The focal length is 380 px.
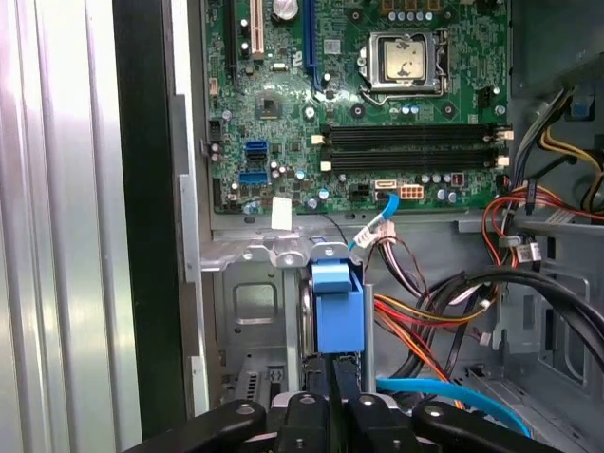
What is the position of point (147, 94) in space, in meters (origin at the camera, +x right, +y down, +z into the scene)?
(-0.060, -0.051, 0.145)

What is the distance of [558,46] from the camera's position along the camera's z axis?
0.265 m

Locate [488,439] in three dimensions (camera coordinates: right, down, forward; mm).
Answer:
(49, 56, 97)

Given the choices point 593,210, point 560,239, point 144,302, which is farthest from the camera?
point 593,210

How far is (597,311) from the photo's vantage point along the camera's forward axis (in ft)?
0.694

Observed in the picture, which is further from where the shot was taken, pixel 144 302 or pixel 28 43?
pixel 28 43

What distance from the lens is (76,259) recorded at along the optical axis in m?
0.317

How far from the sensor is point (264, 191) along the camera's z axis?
30.3 cm

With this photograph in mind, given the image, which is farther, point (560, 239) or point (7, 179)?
point (7, 179)

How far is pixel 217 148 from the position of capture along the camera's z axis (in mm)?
289

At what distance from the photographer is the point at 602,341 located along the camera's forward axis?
0.208 meters

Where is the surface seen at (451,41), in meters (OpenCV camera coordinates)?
(0.122, -0.151, 0.305)

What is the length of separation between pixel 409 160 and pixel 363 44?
0.100m

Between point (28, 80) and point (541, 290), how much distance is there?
41.7cm

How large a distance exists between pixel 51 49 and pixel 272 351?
311 millimetres

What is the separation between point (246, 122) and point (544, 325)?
1.016ft

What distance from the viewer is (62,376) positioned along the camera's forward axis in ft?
1.056

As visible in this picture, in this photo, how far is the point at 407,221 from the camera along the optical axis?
0.322 m

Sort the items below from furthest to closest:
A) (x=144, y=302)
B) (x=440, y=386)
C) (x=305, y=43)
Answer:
1. (x=305, y=43)
2. (x=440, y=386)
3. (x=144, y=302)

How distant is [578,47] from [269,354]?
0.322 meters

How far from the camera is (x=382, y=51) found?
11.77 inches

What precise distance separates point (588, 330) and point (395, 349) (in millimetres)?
148

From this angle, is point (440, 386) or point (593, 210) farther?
point (593, 210)
